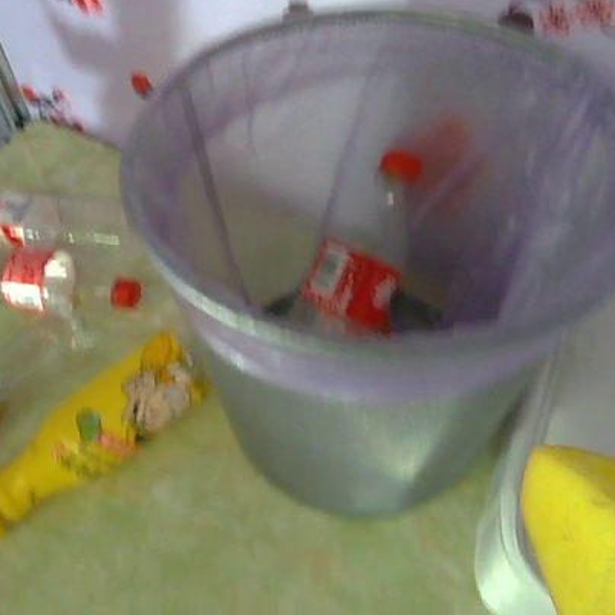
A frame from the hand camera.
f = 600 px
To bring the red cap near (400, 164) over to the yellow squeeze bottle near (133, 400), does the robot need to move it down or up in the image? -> Down.
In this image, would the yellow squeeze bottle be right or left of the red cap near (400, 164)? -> Left.
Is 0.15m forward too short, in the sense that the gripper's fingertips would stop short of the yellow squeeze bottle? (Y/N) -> Y.
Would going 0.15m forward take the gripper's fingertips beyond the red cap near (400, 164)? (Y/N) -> N.
